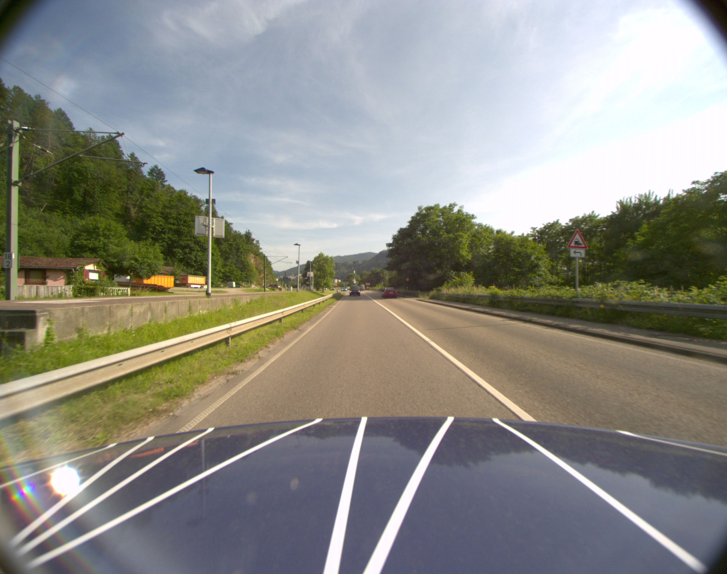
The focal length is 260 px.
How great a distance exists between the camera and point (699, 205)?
2362 centimetres

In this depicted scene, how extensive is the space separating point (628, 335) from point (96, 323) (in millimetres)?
12292

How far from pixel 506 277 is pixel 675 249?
15.7 metres

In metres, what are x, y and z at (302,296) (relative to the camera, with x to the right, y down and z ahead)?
(-5.48, 0.57, 22.52)

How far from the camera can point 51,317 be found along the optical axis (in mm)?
4328

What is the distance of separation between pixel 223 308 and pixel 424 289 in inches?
1258

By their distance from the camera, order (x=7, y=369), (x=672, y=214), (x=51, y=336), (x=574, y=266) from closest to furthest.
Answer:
1. (x=7, y=369)
2. (x=51, y=336)
3. (x=672, y=214)
4. (x=574, y=266)

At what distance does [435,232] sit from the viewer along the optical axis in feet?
116

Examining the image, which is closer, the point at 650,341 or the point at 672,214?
the point at 650,341

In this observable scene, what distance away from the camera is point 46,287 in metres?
17.2

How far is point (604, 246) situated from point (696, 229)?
1440 inches

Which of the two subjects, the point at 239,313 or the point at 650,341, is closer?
the point at 650,341

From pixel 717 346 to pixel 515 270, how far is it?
34945mm

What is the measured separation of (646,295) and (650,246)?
30.6 metres

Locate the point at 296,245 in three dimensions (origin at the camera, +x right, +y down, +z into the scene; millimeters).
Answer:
(-6448, -4181, 23857)

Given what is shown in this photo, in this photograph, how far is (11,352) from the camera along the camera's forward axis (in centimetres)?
366

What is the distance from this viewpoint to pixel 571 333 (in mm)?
7549

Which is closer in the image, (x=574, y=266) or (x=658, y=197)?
(x=658, y=197)

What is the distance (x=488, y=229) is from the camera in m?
37.7

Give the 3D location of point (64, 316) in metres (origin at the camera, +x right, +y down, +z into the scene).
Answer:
(-5.28, 0.47, 4.48)

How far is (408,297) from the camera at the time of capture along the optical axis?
113ft

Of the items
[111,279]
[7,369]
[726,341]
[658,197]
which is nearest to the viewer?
[7,369]

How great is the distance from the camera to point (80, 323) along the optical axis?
4509 mm
